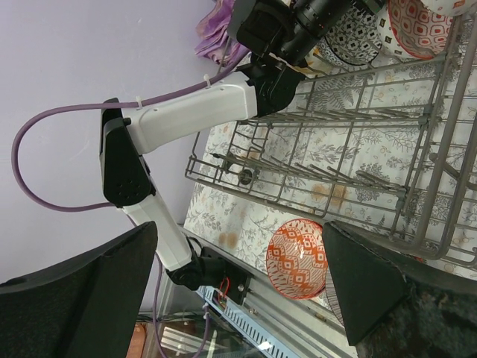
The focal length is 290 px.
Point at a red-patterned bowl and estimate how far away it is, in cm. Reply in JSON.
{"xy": [297, 264], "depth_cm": 48.4}
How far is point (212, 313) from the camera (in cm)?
68.7
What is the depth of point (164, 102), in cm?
40.7
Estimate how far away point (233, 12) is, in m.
0.38
